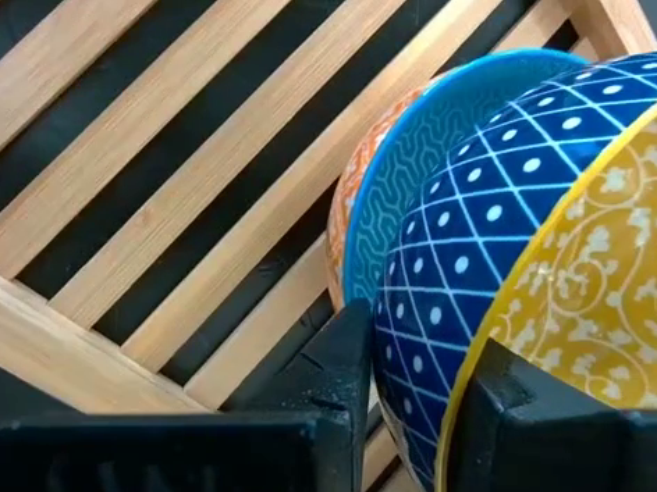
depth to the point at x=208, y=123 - 155 mm.
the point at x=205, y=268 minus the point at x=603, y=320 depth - 27 mm.
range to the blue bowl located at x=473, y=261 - 71 mm.
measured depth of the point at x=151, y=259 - 156 mm.
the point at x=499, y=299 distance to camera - 66 mm.
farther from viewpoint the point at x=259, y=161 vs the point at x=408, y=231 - The point at x=259, y=161.
